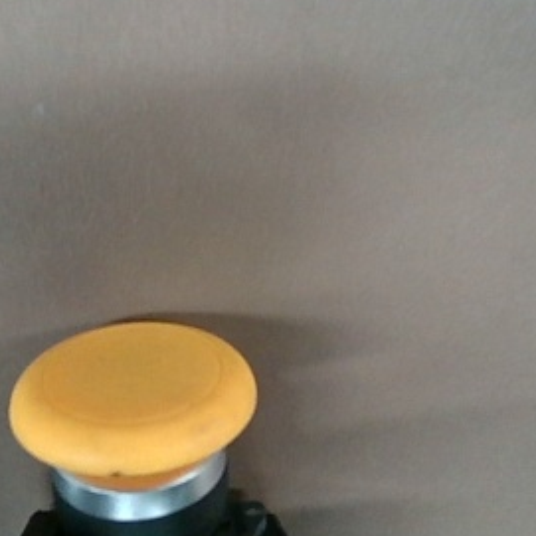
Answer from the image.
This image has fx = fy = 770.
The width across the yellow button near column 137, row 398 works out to 3.8 centimetres.
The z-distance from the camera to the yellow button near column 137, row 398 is 11.8 centimetres.
